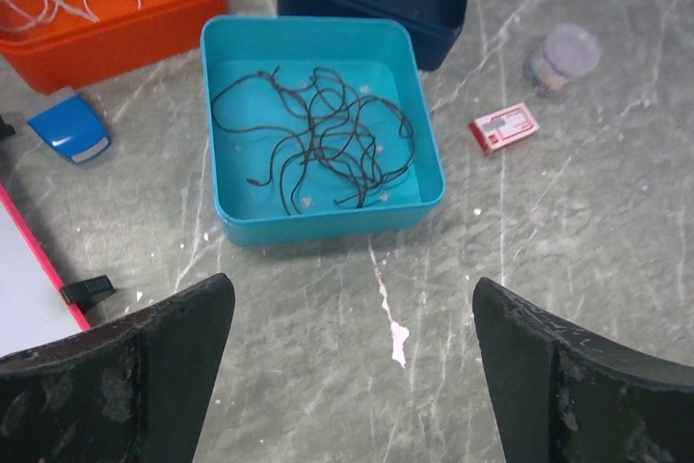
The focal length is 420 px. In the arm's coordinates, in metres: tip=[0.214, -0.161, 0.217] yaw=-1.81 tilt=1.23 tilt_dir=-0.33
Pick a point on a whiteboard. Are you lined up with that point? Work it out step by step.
Whiteboard: pixel (19, 317)
Spot straight below the gripper: (296, 335)
Offset right in the image ≈ -0.179 m
Offset up in the image ≈ 0.001 m
Image right, in the arm's axes = (cos(yaw), sin(yaw)) = (cos(-1.81), sin(-1.81)) = (-0.237, -0.972)
Image up, in the arm's axes = (-sin(yaw), cos(yaw)) = (0.972, -0.237)
Move = offset right × image right + offset up × image up = -0.179 × (-0.237, -0.972) + 0.001 × (0.972, -0.237) = (0.043, 0.174) m
Target = tip + move = (0.214, -0.161) + (0.043, 0.174) = (0.257, 0.013) m
Distance to move = √(0.043² + 0.174²) = 0.179 m
Lined up (within 0.02 m)? 0.179 ≥ 0.02, so no
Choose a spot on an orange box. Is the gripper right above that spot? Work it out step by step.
Orange box: pixel (73, 52)
Spot straight below the gripper: (296, 335)
Offset right in the image ≈ -0.192 m
Offset up in the image ≈ 0.203 m
Image right, in the arm's axes = (cos(yaw), sin(yaw)) = (cos(-1.81), sin(-1.81)) = (-0.237, -0.972)
Image up, in the arm's axes = (-sin(yaw), cos(yaw)) = (0.972, -0.237)
Move = offset right × image right + offset up × image up = -0.192 × (-0.237, -0.972) + 0.203 × (0.972, -0.237) = (0.243, 0.139) m
Target = tip + move = (0.214, -0.161) + (0.243, 0.139) = (0.457, -0.022) m
Distance to move = √(0.243² + 0.139²) = 0.280 m
Lined up (within 0.02 m)? 0.280 ≥ 0.02, so no
